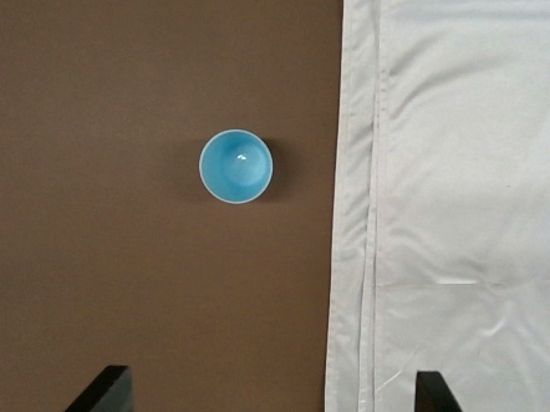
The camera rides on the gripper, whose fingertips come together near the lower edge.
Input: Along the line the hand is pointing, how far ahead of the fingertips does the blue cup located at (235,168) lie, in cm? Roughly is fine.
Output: 42 cm
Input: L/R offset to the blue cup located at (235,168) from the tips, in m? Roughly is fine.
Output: Left 0.07 m
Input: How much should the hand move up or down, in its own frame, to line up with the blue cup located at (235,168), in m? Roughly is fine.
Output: Up 0.08 m
